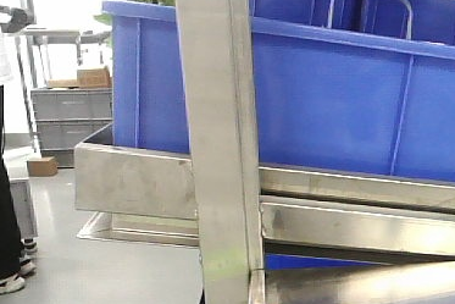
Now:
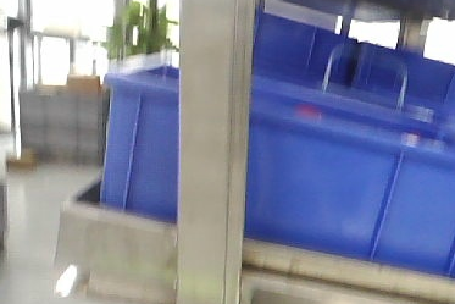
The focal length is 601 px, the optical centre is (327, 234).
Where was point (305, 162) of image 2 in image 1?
[313, 80]
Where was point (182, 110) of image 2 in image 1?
[181, 26]
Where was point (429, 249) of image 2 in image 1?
[450, 159]
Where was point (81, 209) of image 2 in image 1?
[93, 147]
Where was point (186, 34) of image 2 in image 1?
out of view
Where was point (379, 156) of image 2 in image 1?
[389, 63]
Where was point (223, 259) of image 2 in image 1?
[240, 182]
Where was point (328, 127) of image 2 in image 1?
[333, 37]
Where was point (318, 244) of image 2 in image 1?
[336, 166]
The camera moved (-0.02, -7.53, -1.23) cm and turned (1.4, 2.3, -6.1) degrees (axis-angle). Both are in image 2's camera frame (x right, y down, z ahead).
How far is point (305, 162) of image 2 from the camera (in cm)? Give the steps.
Same point in image 1: (313, 80)
Lens distortion: small
Corrected for the turn = (313, 80) rotated by (-1.4, -2.3, 6.1) degrees = (305, 93)
Disparity in y = 93 - 162 = -69 px
Pixels from centre = 93 - 234 = -141 px
Depth = (focal length * move down - pixels from centre * move ahead) / disparity = (601 * (-7.53) - (-141) * (-1.23)) / (-69) = (-4525.53 - 173.43) / (-69) = -4698.96 / (-69) = 68.1 cm
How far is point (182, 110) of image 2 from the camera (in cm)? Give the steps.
Same point in image 1: (181, 26)
Lens distortion: small
Corrected for the turn = (181, 26) rotated by (-1.4, -2.3, 6.1) degrees = (179, 25)
Disparity in y = 25 - 110 = -85 px
Pixels from centre = 25 - 234 = -209 px
Depth = (focal length * move down - pixels from centre * move ahead) / disparity = (601 * (-7.53) - (-209) * (-1.23)) / (-85) = (-4525.53 - 257.07) / (-85) = -4782.6 / (-85) = 56.3 cm
